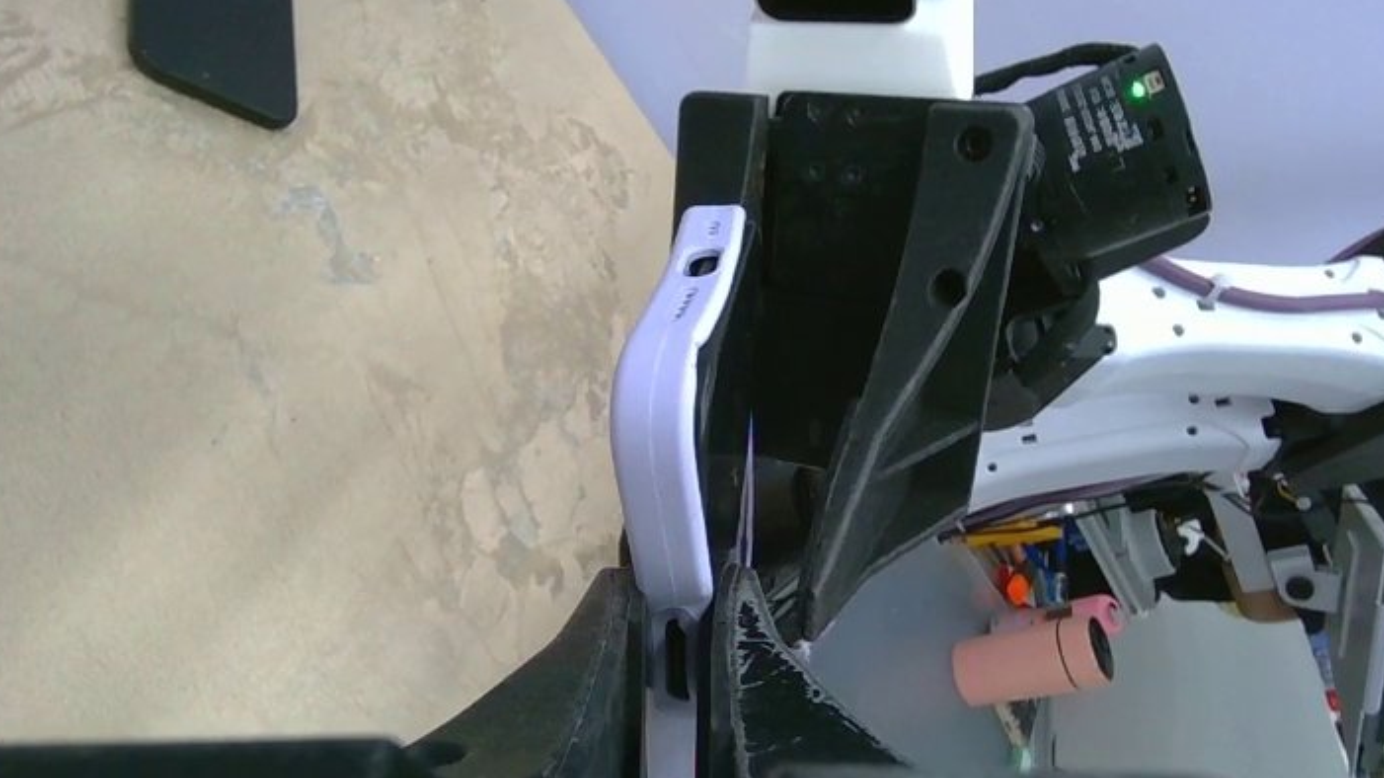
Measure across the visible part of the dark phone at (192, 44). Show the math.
Actual size: about 7.9 cm
Opposite edges: (129, 44), (293, 44)
Size in the image = 293 - 129 = 164 px
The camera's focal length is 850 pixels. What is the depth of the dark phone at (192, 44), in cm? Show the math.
Depth = focal length * actual size / size in the image = 850 * 7.9 / 164 = 40.9 cm
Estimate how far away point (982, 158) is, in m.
0.186
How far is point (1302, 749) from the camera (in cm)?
234.5
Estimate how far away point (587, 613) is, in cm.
11.9
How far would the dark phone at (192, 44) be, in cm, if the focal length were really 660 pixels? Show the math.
Depth = focal length * actual size / size in the image = 660 * 7.9 / 164 = 31.8 cm
